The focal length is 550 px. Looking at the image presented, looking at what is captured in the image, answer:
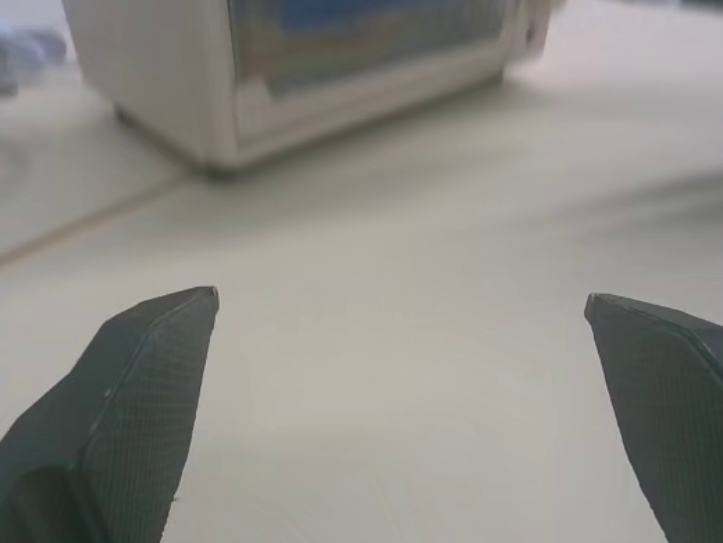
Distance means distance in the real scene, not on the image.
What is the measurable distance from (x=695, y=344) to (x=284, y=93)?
24.4cm

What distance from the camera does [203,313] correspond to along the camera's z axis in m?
0.095

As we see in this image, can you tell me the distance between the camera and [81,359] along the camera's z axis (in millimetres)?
68

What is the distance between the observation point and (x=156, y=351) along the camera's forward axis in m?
0.074

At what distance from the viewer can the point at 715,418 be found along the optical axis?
0.067m

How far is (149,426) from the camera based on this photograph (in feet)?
0.230

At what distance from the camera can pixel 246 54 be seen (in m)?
0.254

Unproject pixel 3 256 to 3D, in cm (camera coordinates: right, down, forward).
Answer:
(-16.4, -0.7, 24.9)

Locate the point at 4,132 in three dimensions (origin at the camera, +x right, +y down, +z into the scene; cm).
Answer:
(-21.4, -8.3, 32.8)

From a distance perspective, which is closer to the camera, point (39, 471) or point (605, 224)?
point (39, 471)

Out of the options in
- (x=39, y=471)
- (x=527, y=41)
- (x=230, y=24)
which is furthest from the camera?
(x=527, y=41)

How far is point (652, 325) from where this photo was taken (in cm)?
8.0

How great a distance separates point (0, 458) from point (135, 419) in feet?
0.047

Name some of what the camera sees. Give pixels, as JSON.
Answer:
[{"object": "oven", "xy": [298, 38]}]

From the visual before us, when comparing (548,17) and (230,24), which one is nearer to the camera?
(230,24)

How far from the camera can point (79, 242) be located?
26.4 centimetres

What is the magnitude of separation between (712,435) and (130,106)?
33.0cm

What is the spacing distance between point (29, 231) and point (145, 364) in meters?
0.232
